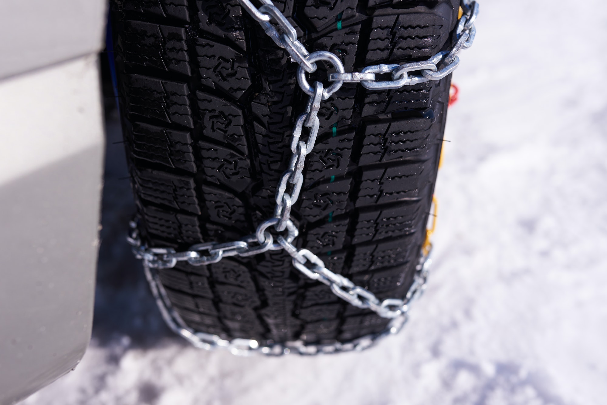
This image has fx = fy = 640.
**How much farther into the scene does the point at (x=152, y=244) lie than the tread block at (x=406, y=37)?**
Around 3.8 inches deeper.

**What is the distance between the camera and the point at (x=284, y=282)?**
It's about 18.3 inches away.

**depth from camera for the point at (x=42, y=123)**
It's roughly 12.5 inches from the lens.

